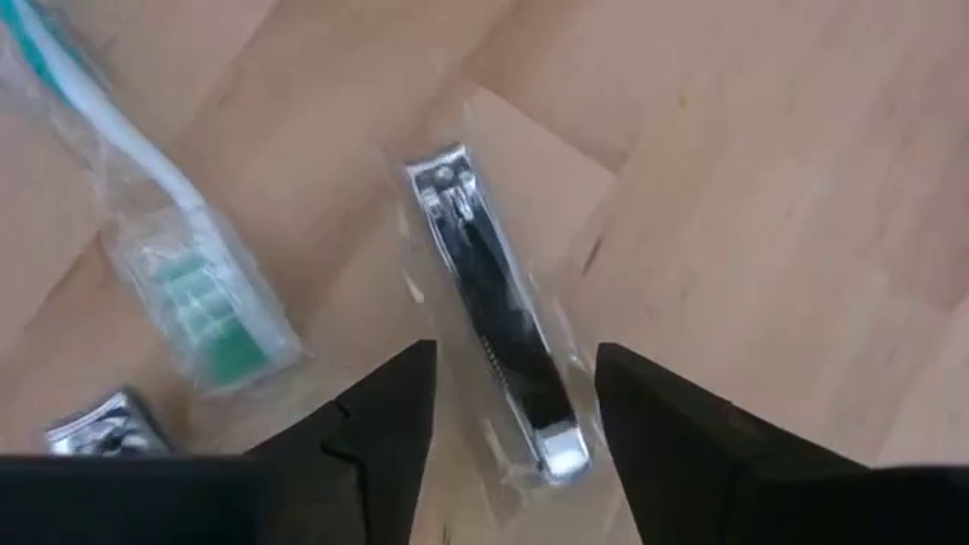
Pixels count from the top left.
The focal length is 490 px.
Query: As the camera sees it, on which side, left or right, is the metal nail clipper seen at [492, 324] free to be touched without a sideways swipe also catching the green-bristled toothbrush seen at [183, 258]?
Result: Right
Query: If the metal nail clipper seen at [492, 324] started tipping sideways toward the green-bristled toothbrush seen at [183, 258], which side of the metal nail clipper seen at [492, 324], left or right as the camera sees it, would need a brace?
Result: Left
